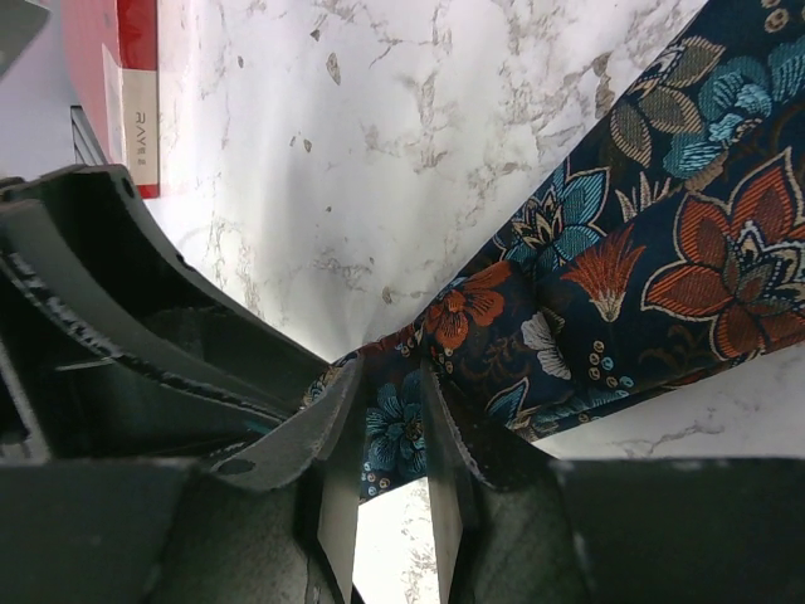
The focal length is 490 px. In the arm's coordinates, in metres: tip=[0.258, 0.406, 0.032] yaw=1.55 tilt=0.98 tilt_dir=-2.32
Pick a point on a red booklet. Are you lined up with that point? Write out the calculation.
Red booklet: at (110, 34)
Spot straight below the gripper: (393, 371)
Error right in the image ≈ -0.257 m
Error up in the image ≈ 0.138 m
Image right, in the arm's axes = (cos(yaw), sin(yaw)) = (cos(1.55), sin(1.55)) = (0.021, 1.000)
Image up, in the arm's axes = (-sin(yaw), cos(yaw)) = (-1.000, 0.021)
Move = error right · image right + error up · image up = -0.257 · (0.021, 1.000) + 0.138 · (-1.000, 0.021) = (-0.143, -0.254) m
Goal = tip + move = (0.258, 0.406) + (-0.143, -0.254) = (0.115, 0.152) m
Length of the move = √((-0.143)² + (-0.254)²) = 0.291 m
Lined up (within 0.02 m)? 0.291 ≥ 0.02, so no
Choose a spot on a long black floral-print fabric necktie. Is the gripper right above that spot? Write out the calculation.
Long black floral-print fabric necktie: at (647, 271)
Spot straight below the gripper: (393, 371)
Error right in the image ≈ 0.066 m
Error up in the image ≈ 0.040 m
Image right, in the arm's axes = (cos(yaw), sin(yaw)) = (cos(1.55), sin(1.55)) = (0.021, 1.000)
Image up, in the arm's axes = (-sin(yaw), cos(yaw)) = (-1.000, 0.021)
Move = error right · image right + error up · image up = 0.066 · (0.021, 1.000) + 0.040 · (-1.000, 0.021) = (-0.039, 0.067) m
Goal = tip + move = (0.258, 0.406) + (-0.039, 0.067) = (0.219, 0.473) m
Length of the move = √((-0.039)² + 0.067²) = 0.078 m
Lined up (within 0.02 m)? 0.078 ≥ 0.02, so no
